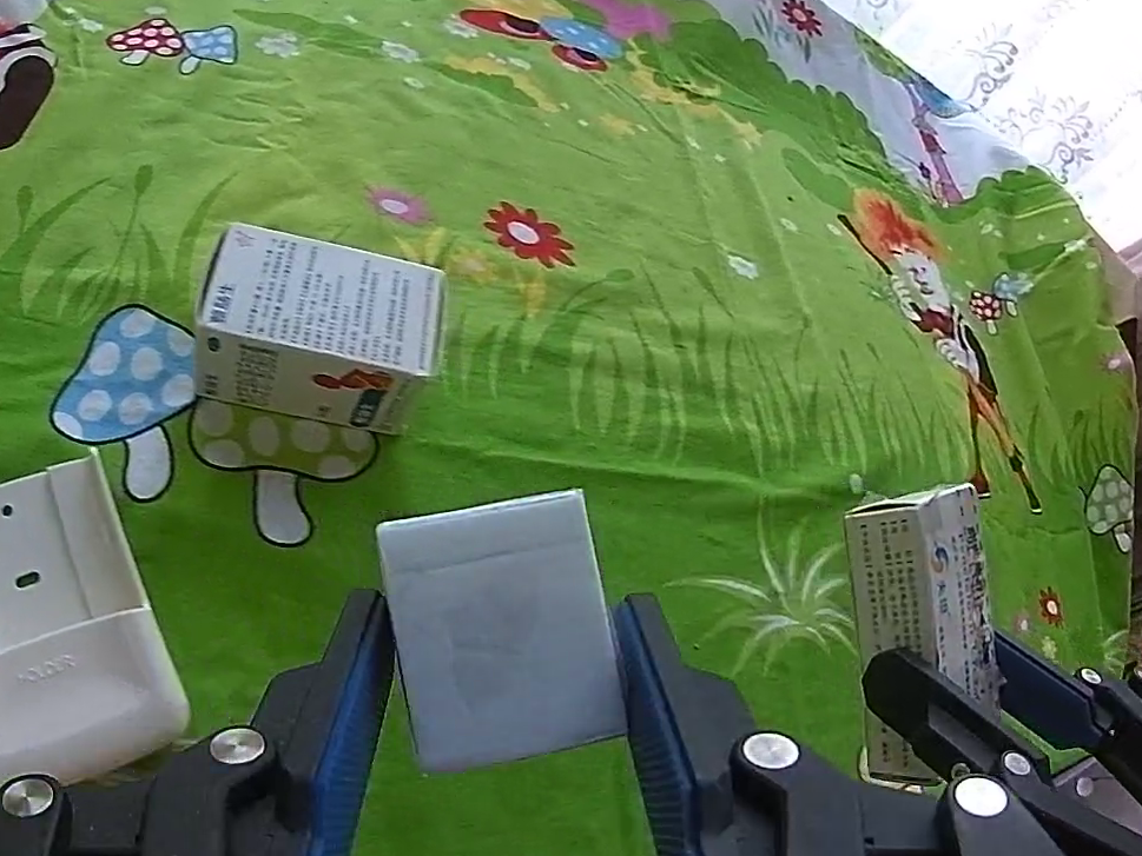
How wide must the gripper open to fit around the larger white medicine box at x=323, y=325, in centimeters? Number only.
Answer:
6.8
